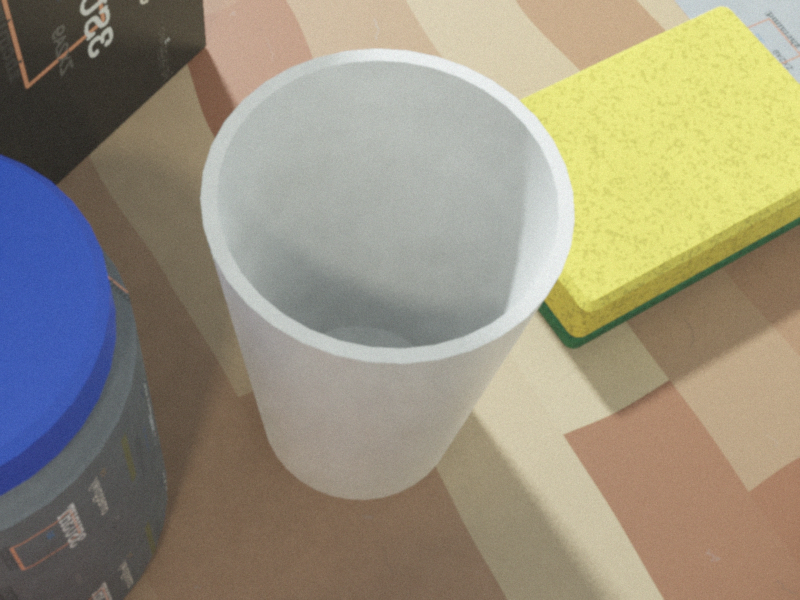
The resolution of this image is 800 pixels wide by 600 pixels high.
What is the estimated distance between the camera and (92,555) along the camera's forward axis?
0.26 metres

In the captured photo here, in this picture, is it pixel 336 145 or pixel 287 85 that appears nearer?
pixel 287 85

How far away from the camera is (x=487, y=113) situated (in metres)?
0.27

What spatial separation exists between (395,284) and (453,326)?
0.062ft

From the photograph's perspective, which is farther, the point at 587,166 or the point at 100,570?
the point at 587,166

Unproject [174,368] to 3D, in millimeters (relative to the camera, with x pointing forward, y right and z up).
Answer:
(337, -60, -18)

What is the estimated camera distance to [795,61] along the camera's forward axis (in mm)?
1508

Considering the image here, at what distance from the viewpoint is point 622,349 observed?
0.35m

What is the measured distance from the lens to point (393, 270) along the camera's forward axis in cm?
32.1

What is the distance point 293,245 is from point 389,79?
0.174ft

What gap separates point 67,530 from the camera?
24.3 centimetres

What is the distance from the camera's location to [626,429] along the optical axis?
0.34 metres

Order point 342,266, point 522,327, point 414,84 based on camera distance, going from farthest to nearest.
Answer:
point 342,266
point 414,84
point 522,327

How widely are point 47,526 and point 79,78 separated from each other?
0.14 metres

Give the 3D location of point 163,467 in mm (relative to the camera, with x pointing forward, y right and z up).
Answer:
(306, -57, -40)

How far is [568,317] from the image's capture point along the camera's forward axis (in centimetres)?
33.9

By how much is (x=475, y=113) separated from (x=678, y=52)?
0.419ft
